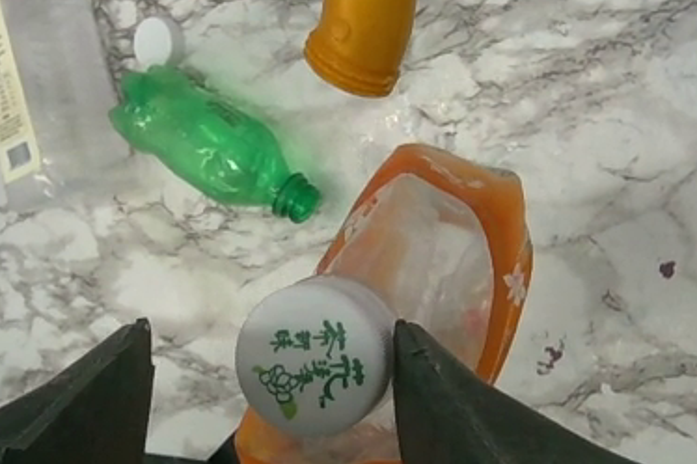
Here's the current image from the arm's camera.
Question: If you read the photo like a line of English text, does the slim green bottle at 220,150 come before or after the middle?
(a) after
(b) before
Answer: b

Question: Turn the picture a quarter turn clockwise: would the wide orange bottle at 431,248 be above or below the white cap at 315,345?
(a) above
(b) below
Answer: b

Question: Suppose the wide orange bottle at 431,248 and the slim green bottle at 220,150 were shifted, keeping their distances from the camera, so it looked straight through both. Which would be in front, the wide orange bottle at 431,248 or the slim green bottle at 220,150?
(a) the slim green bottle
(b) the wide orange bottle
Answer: b

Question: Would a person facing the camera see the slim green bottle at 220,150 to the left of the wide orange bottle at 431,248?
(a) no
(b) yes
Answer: a

